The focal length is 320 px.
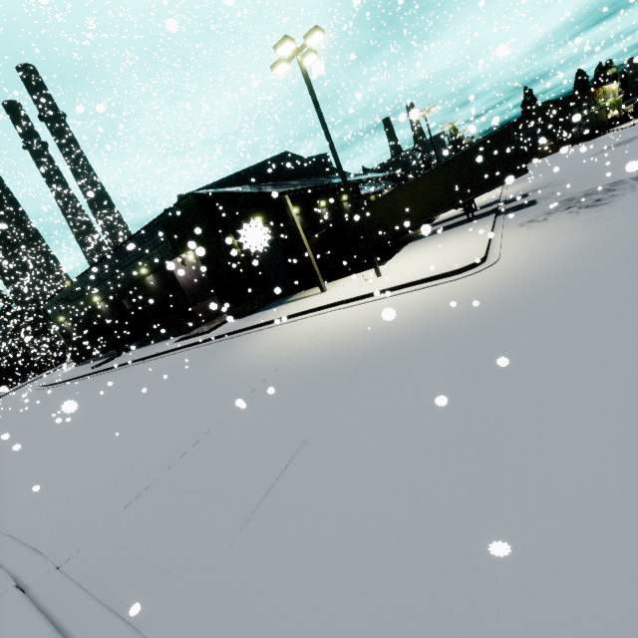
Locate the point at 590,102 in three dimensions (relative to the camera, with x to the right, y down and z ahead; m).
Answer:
(53.28, -42.52, 62.56)

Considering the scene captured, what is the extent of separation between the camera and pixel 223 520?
14.5ft

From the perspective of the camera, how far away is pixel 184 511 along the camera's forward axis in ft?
16.3

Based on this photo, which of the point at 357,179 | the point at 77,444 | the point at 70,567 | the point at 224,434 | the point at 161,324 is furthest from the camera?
the point at 161,324

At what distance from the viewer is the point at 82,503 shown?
6496mm

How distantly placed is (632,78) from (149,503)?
116318 mm

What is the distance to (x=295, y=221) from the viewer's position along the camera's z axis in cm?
1611

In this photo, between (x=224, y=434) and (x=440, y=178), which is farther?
(x=440, y=178)

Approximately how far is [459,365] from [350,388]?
83.6 inches

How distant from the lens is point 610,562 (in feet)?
7.82

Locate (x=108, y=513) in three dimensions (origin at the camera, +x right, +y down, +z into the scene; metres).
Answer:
(-3.81, 3.52, 5.76)

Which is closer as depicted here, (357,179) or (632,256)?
(632,256)

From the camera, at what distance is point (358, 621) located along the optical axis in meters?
2.68

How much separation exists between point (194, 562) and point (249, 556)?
0.80 m

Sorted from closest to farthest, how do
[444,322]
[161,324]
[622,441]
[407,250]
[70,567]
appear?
[622,441] < [70,567] < [444,322] < [407,250] < [161,324]

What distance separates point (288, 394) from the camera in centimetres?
748

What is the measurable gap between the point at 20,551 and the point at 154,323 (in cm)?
2249

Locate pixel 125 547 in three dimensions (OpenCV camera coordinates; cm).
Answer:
(-287, 339, 473)

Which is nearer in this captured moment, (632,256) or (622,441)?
(622,441)

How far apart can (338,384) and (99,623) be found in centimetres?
486

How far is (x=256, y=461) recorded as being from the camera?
5.44 meters

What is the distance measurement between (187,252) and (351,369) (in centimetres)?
1706

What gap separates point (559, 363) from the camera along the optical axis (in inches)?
185
